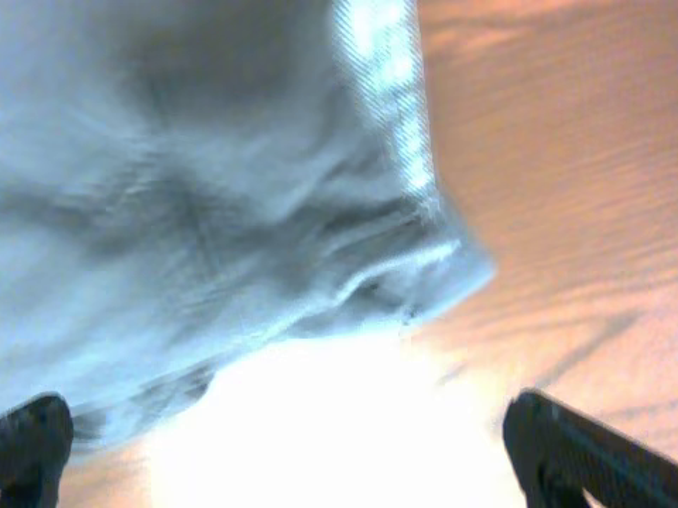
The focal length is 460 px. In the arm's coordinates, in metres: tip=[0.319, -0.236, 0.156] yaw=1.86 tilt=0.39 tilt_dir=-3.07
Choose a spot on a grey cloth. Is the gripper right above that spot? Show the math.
Grey cloth: at (165, 205)
Where the gripper would land: (263, 290)
Error right in the picture: about -0.053 m
Error up in the picture: about 0.048 m
Picture right, in the arm's axes = (cos(yaw), sin(yaw)) = (cos(1.86), sin(1.86)) = (-0.285, 0.958)
Picture up, in the arm's axes = (-sin(yaw), cos(yaw)) = (-0.958, -0.285)
Move = error right * picture right + error up * picture up = -0.053 * (-0.285, 0.958) + 0.048 * (-0.958, -0.285) = (-0.031, -0.064) m
New position = tip + move = (0.319, -0.236) + (-0.031, -0.064) = (0.288, -0.300) m
Length of the move = sqrt((-0.031)^2 + (-0.064)^2) = 0.071 m
Lined up (within 0.02 m)? 0.071 >= 0.02, so no
